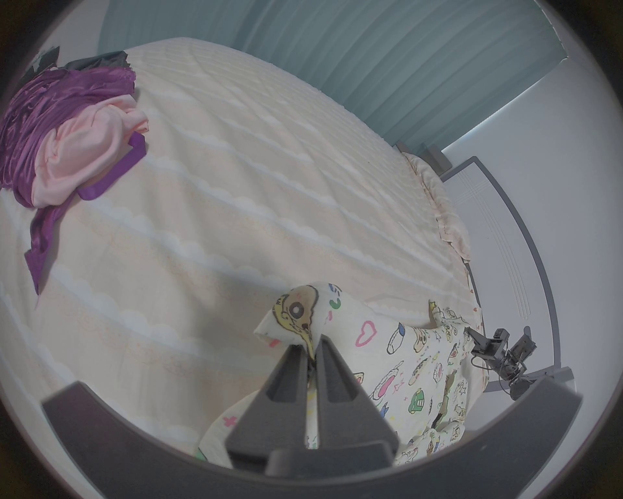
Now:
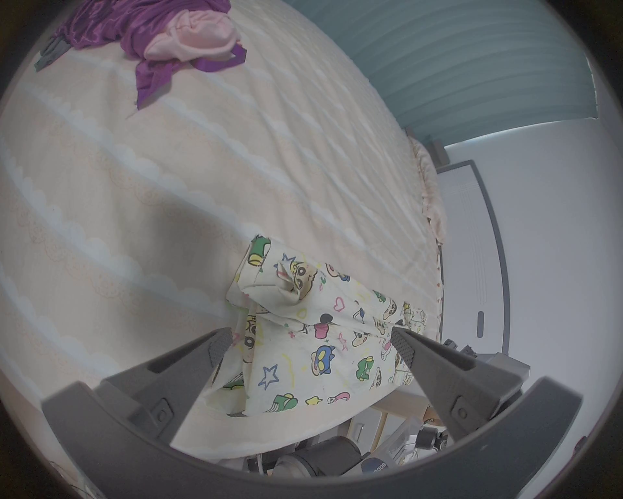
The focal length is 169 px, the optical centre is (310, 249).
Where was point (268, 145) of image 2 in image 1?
[173, 297]
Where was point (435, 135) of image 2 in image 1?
[429, 141]
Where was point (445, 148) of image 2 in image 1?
[443, 152]
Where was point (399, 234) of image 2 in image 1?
[419, 297]
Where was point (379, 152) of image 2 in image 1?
[373, 196]
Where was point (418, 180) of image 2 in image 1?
[425, 200]
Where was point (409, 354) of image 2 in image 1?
on the gripper
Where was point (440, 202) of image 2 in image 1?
[456, 219]
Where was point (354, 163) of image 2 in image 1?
[336, 240]
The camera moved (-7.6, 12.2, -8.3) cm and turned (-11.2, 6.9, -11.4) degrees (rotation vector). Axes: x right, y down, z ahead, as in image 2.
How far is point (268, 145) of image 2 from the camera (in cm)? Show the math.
In image 1: (173, 297)
Lens distortion: too large to triangulate
Depth ≈ 18.3 cm
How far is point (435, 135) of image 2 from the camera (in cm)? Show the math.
In image 1: (429, 141)
Lens distortion: too large to triangulate
Depth ≈ 118.3 cm
